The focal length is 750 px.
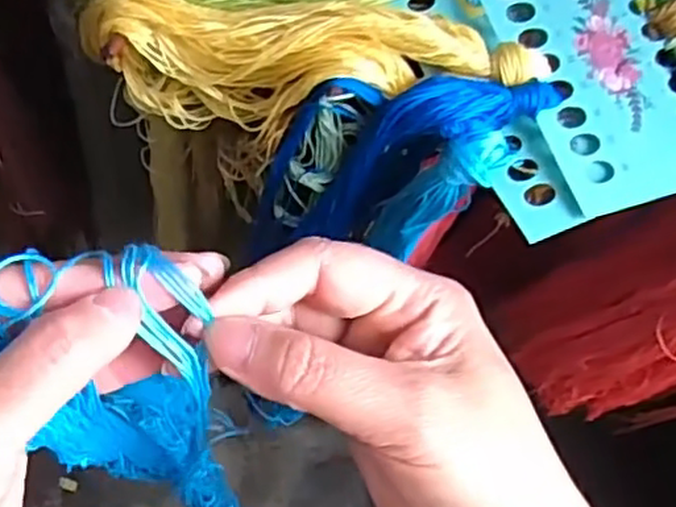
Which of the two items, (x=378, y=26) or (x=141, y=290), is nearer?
(x=141, y=290)

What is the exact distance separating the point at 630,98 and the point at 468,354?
161 millimetres

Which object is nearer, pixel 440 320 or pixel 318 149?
pixel 440 320

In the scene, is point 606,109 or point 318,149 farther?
point 318,149

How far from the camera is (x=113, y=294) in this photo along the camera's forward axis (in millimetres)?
215

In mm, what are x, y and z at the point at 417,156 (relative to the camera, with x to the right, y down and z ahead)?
(36, -47, 370)

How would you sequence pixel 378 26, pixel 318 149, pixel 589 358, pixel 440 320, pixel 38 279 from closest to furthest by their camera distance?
pixel 38 279 < pixel 440 320 < pixel 378 26 < pixel 318 149 < pixel 589 358

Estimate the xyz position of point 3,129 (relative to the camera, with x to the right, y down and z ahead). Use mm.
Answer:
(-297, -110, 629)

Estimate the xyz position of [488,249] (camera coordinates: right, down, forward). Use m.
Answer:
(0.150, -0.004, 0.815)

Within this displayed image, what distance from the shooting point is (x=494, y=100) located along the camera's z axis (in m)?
0.33

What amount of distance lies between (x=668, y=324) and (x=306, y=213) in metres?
0.30

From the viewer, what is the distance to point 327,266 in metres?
0.24

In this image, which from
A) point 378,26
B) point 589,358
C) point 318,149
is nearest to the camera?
point 378,26

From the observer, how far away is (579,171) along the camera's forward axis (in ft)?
1.08

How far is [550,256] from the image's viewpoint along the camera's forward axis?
76.5 centimetres

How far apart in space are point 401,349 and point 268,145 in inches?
6.41

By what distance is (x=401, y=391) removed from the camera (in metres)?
0.22

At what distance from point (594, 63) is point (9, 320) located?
0.866ft

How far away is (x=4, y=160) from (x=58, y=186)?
0.15 m

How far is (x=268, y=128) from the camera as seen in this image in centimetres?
36.3

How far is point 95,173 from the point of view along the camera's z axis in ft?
2.49

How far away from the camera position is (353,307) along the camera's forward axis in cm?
24.5

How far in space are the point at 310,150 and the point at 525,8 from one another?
114 millimetres
